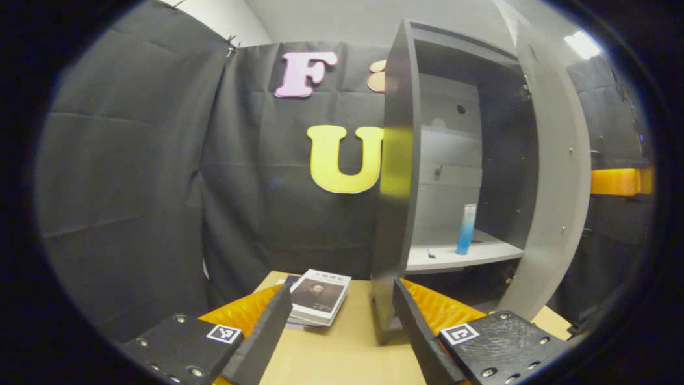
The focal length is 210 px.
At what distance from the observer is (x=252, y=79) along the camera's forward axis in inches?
32.37

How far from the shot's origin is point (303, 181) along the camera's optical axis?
0.84 meters

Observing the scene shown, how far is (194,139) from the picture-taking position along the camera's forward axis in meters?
0.73

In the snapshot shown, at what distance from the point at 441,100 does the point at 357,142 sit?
398 mm

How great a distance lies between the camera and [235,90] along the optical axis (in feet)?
2.68

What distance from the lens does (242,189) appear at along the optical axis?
0.82 meters

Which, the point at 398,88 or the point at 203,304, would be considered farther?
the point at 203,304

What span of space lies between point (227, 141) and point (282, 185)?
0.35 meters

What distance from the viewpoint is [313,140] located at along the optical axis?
83.5 centimetres

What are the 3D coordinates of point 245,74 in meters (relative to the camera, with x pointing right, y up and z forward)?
(-0.496, 0.684, 0.820)

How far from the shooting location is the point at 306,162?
0.84 metres

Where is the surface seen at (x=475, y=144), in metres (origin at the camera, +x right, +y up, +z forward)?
(0.481, 0.195, 0.619)

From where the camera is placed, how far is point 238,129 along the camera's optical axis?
81.9cm

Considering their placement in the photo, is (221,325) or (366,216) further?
(366,216)

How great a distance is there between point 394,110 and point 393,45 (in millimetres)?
244

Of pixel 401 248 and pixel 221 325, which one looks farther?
pixel 401 248

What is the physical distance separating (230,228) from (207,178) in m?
0.28

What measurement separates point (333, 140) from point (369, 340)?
2.767 feet

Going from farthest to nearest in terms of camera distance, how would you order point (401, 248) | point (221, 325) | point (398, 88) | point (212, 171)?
point (212, 171) > point (398, 88) > point (401, 248) > point (221, 325)

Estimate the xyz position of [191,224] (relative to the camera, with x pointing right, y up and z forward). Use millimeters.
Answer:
(-649, -159, 719)

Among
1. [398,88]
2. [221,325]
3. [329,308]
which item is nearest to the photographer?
[221,325]

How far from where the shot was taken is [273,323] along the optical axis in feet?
0.33

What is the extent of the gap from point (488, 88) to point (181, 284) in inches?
59.30
